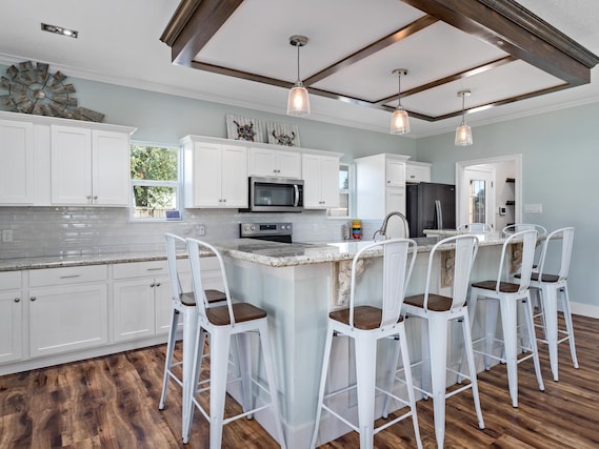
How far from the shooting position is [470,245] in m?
2.10

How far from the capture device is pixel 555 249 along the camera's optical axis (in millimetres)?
4871

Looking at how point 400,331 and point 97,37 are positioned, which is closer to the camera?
point 400,331

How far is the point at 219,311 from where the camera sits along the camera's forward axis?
1.97 m

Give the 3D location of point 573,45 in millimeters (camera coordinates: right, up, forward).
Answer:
(2146, 1403, 2973)

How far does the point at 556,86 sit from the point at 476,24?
2.00 metres

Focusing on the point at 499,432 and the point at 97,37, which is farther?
the point at 97,37

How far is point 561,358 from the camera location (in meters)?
3.25

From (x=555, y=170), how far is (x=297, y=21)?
13.5 ft

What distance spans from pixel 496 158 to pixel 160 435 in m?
5.38

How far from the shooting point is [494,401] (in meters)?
2.50

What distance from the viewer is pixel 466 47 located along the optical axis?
112 inches

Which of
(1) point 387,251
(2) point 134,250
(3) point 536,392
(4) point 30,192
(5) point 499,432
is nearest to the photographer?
(1) point 387,251

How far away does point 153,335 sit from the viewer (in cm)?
355

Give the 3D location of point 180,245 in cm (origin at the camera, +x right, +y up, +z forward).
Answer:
(-123, -22, 397)

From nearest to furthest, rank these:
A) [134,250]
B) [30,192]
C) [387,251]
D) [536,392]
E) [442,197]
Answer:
[387,251]
[536,392]
[30,192]
[134,250]
[442,197]

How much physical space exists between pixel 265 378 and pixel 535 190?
15.2 feet

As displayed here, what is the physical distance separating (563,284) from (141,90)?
4314mm

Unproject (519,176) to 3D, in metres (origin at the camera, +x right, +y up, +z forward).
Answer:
(3.04, 0.67, 5.24)

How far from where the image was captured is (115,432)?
7.11 ft

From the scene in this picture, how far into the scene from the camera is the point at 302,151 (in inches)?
192

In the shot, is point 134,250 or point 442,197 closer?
point 134,250

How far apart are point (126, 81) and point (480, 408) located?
4166 mm
